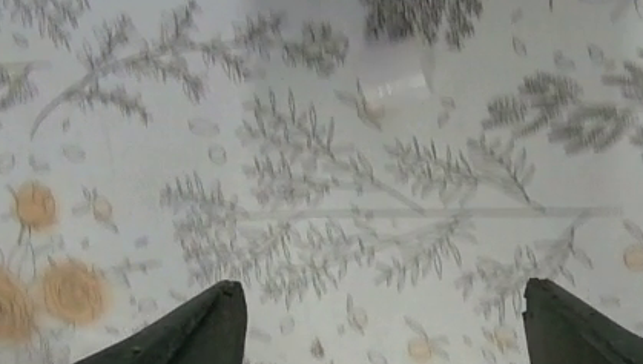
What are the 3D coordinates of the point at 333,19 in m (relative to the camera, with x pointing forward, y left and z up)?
(0.228, -0.005, 0.055)

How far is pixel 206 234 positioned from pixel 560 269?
13.5 centimetres

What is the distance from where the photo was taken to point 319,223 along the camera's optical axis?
0.25m

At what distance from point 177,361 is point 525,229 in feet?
0.52

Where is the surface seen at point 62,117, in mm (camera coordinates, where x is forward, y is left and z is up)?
(264, 98, 24)

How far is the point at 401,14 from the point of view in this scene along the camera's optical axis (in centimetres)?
22.2

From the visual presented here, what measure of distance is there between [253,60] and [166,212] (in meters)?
0.07

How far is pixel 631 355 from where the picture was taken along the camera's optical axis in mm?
91

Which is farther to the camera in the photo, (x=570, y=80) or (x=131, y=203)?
(x=131, y=203)

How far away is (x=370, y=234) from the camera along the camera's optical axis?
246 mm

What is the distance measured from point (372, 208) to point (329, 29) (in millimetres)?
65

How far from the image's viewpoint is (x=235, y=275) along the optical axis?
265mm

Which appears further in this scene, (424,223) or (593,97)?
(424,223)

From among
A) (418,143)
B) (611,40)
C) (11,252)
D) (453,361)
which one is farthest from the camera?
(11,252)

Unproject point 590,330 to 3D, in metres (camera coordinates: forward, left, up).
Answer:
(0.103, -0.044, -0.024)

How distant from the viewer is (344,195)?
0.802ft

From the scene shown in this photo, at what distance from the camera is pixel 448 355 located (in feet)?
0.83

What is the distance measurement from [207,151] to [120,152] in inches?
1.39

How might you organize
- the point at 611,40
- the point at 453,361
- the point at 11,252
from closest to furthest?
1. the point at 611,40
2. the point at 453,361
3. the point at 11,252

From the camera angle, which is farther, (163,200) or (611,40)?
(163,200)

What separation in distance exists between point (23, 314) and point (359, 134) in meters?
0.17

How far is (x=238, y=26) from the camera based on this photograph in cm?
23.7

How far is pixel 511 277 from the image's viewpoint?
23.8cm
